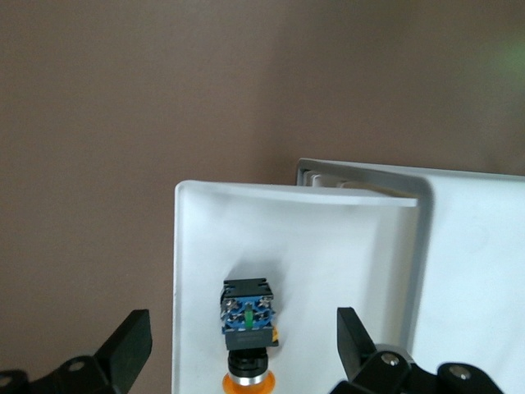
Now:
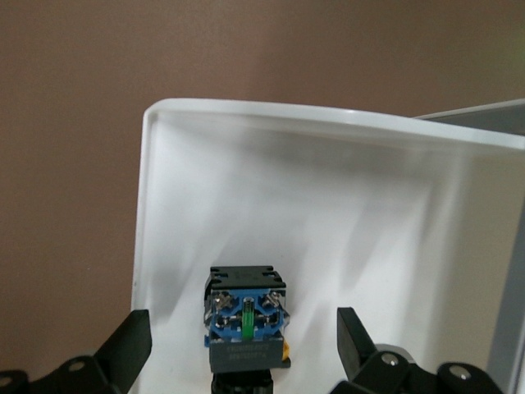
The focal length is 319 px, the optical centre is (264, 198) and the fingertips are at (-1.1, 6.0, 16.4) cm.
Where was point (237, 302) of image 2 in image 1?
[241, 305]
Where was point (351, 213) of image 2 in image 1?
[320, 240]
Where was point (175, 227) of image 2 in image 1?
[200, 256]
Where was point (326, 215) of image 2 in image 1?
[303, 242]
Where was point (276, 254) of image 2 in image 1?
[269, 270]
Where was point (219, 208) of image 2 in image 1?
[229, 242]
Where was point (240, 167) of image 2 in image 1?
[242, 215]
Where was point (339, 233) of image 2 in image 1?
[312, 253]
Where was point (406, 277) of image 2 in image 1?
[364, 279]
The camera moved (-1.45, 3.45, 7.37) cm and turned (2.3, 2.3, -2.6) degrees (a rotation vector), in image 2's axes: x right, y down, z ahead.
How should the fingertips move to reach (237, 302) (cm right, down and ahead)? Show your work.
In image 1: (241, 305)
Lens distortion: small, but there's too little parallax to triangulate reliably
Estimated depth ≈ 13.6 cm
Right of the camera = (x − centre x) × depth ÷ focal length = (237 − 264) × 13.6 ÷ 319 = -1.2 cm
Down from the camera = (y − centre y) × depth ÷ focal length = (302 − 198) × 13.6 ÷ 319 = 4.4 cm
From the fingertips = (right, down, depth) − fingertips = (-1.2, 4.4, 13.6) − (-1.1, 6.0, 16.4) = (-0.1, -1.6, -2.8) cm
Between the fingers? no
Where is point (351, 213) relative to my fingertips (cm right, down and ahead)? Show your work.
In image 1: (320, 240)
Lens distortion: small
Corrected for the turn = (320, 240) rotated by (-2.3, -2.3, 2.6) degrees = (305, 255)
Shift in x = 305 − 351 = -46 px
Pixels from centre = 305 − 264 = 41 px
Depth = (focal length × move right − pixels from centre × move ahead) ÷ shift = (319 × (-1.45) − 41 × 7.37) ÷ (-46) = (-462.55 − 302.17) ÷ (-46) = -764.72 ÷ (-46) = 16.6 cm
Right of the camera = (x − centre x) × depth ÷ focal length = (351 − 264) × 16.6 ÷ 319 = 4.5 cm
Down from the camera = (y − centre y) × depth ÷ focal length = (213 − 198) × 16.6 ÷ 319 = 0.8 cm
From the fingertips = (right, down, depth) − fingertips = (4.5, 0.8, 16.6) − (-1.1, 6.0, 16.4) = (5.6, -5.2, 0.2) cm
Between the fingers? no
